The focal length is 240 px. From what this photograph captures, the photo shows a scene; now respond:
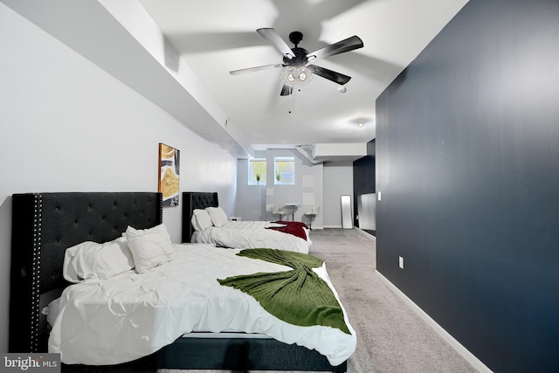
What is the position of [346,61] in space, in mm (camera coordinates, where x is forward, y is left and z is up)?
(2623, -722, 1349)

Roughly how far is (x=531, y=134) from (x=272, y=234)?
9.57 ft

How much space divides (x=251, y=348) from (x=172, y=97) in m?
2.68

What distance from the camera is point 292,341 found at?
1.50 metres

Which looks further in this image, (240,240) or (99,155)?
(240,240)

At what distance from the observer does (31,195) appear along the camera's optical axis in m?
1.49

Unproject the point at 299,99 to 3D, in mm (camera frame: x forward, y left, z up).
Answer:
(3680, -298, 1323)

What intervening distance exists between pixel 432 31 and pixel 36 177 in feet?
10.9

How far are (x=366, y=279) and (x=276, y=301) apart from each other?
224cm

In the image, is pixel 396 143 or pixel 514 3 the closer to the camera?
pixel 514 3

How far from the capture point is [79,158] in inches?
77.7

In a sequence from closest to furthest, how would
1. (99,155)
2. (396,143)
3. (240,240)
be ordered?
(99,155), (396,143), (240,240)

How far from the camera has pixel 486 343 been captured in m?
1.61

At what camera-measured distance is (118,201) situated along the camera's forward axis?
2.30 metres

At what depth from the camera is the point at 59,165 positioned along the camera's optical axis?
5.95 ft

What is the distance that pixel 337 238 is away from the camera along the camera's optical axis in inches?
253

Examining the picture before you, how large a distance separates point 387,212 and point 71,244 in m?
3.34

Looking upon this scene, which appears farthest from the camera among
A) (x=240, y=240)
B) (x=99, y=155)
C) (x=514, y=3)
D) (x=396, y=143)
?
(x=240, y=240)

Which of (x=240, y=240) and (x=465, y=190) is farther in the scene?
(x=240, y=240)

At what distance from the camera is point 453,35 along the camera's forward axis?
6.46 ft

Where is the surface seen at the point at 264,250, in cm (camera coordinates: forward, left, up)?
(288, 18, -76)

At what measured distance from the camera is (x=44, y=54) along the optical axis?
5.56ft

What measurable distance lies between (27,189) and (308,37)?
96.6 inches
